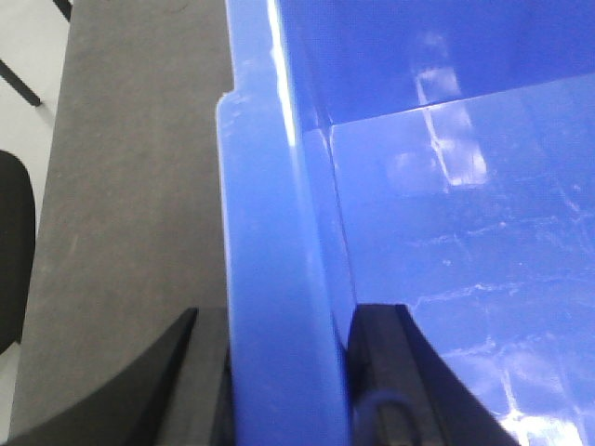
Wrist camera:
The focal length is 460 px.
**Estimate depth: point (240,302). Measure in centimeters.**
Somewhere near 8.4 centimeters.

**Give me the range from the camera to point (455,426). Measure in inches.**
It's roughly 2.6 inches from the lens.

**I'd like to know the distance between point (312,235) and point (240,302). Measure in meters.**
They're about 0.018 meters apart.

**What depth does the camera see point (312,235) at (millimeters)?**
It's about 88 millimeters away.

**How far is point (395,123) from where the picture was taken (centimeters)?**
It's roughly 31.3 centimeters from the lens.

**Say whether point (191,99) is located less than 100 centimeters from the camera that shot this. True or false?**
True.

